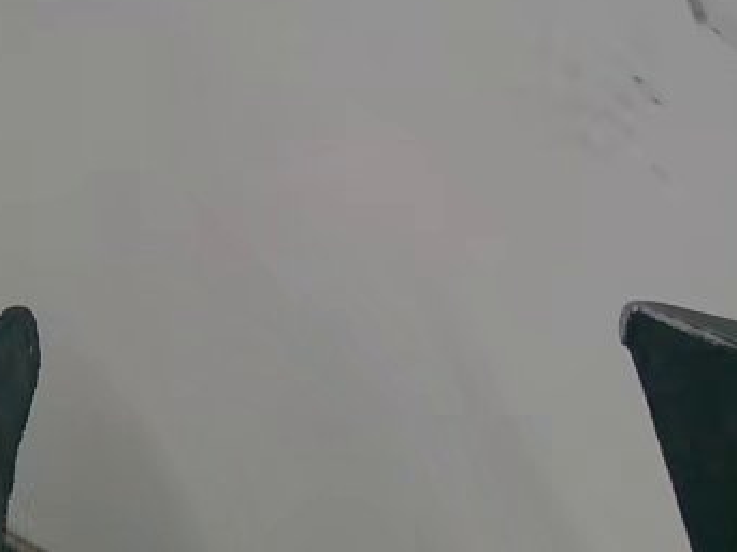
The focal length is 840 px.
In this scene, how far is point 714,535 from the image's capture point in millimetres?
87

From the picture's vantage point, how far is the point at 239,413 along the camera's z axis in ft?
0.510

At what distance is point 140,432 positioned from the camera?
14.3 centimetres

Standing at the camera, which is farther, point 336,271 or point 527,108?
point 527,108

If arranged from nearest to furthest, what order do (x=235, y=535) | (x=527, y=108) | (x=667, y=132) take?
(x=235, y=535) < (x=527, y=108) < (x=667, y=132)

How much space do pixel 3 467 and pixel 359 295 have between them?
0.110 m

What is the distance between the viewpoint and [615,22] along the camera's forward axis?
1.207 feet

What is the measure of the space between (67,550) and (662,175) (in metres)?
0.249

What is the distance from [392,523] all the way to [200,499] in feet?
0.122

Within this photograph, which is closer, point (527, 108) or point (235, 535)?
point (235, 535)

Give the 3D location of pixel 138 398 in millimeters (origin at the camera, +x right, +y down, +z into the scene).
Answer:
(-41, 21, 146)

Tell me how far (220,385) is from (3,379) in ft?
0.232

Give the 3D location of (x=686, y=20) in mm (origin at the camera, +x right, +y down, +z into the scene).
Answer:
(151, -123, 415)

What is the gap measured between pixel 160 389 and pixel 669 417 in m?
0.088

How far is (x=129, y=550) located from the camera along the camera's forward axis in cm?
13.2

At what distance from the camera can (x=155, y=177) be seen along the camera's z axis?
177mm

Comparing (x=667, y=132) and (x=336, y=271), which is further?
(x=667, y=132)

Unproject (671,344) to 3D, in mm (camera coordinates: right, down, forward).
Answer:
(32, 7, 93)

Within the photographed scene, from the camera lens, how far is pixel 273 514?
149 mm

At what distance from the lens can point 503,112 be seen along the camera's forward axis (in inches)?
10.81

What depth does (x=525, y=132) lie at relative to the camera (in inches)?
10.83

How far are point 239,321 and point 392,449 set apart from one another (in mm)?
39

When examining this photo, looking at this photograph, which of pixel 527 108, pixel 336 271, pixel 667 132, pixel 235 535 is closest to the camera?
pixel 235 535
